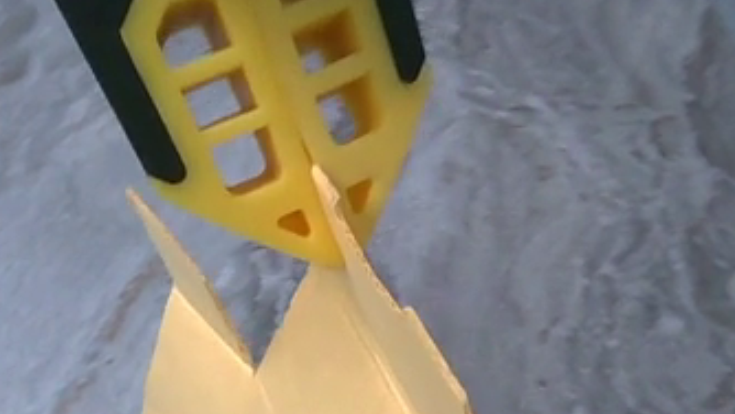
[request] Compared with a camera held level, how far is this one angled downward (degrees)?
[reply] Around 49°.
